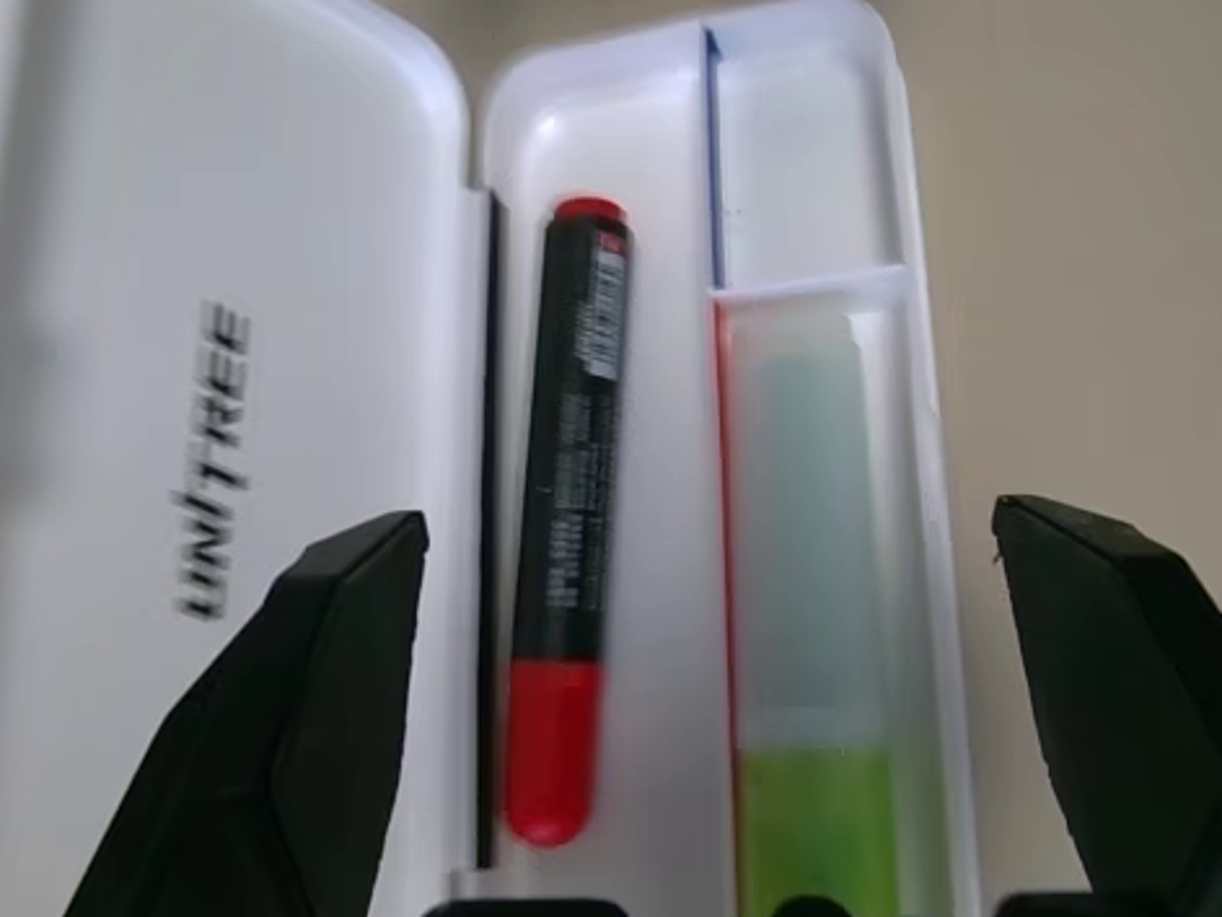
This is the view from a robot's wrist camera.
Q1. Estimate the red-and-black marker pen's real width, not how big it looks in the image. (Unit: meters)
A1. roughly 0.016m

Q2. How long is the red-and-black marker pen from one end to the other (meters)?
A2. roughly 0.125m

Q3. Report the depth value at the red-and-black marker pen. (Unit: meters)
A3. roughly 0.198m

Q4. The red-and-black marker pen @ column 576, row 356 is how far from the case @ column 208, row 330 (meters)?
A4. roughly 0.066m

